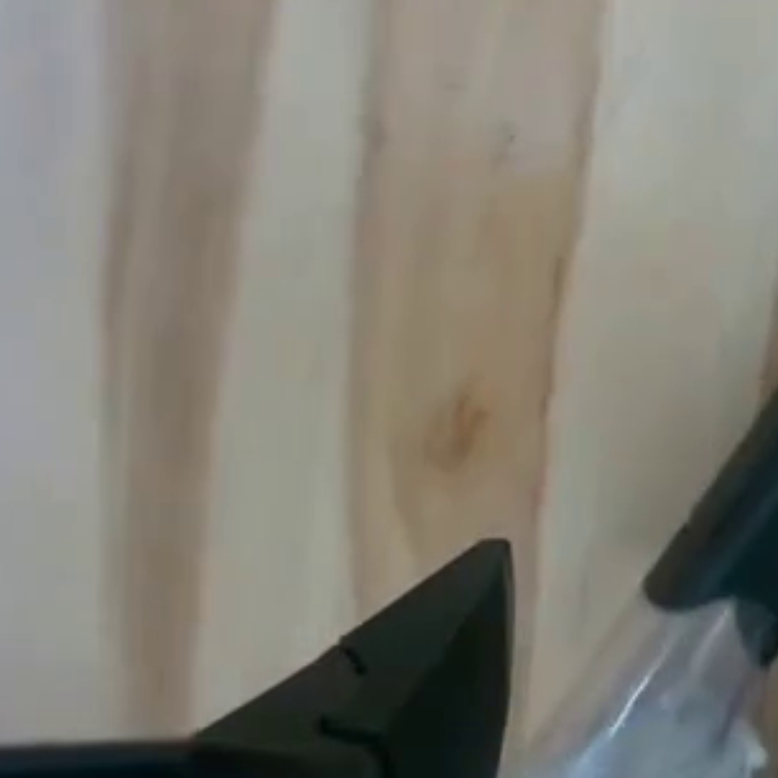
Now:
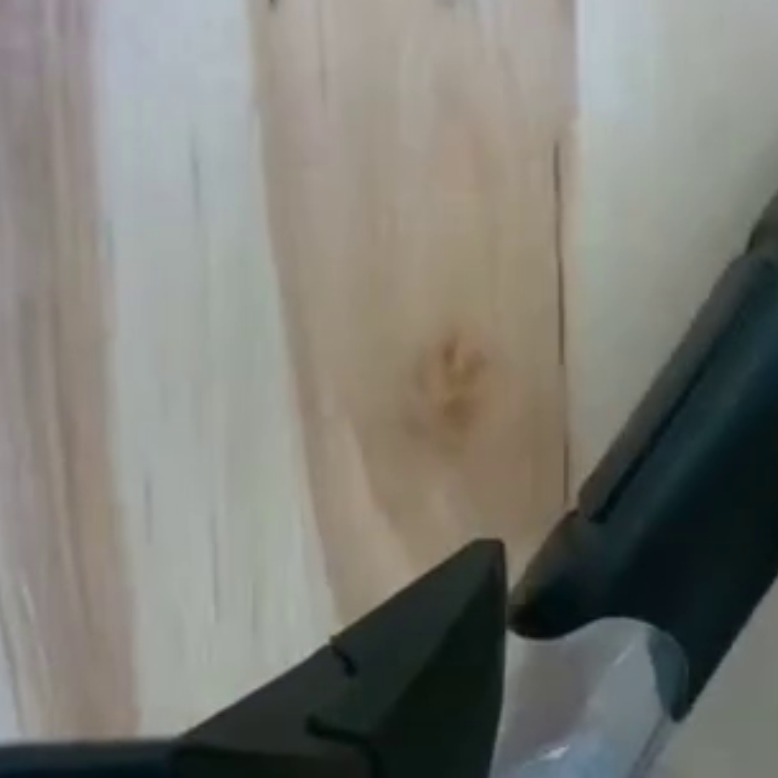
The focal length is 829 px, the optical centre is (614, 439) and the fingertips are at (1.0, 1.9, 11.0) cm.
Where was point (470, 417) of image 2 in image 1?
[470, 451]
